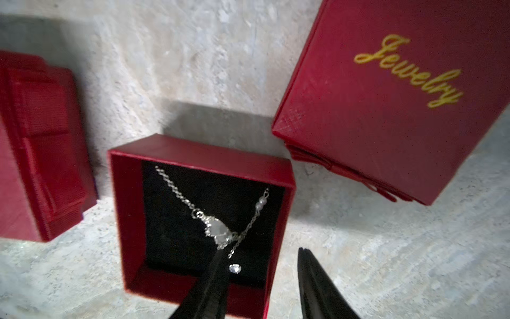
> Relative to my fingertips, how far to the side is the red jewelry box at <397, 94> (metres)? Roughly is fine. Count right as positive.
0.06
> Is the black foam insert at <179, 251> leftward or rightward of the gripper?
left
